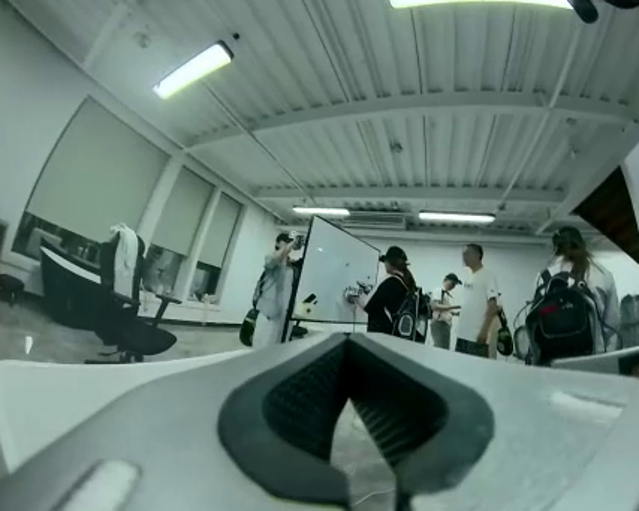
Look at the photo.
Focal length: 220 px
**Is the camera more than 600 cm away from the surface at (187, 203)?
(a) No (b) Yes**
(a) No

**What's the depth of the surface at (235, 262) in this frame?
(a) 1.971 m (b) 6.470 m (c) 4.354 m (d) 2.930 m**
(c) 4.354 m

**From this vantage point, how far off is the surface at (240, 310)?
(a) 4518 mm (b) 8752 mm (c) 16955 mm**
(a) 4518 mm

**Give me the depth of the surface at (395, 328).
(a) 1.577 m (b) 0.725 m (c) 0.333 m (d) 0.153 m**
(a) 1.577 m

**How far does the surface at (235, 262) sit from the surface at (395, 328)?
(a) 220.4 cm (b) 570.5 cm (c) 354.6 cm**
(c) 354.6 cm

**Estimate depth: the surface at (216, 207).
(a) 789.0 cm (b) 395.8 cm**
(b) 395.8 cm

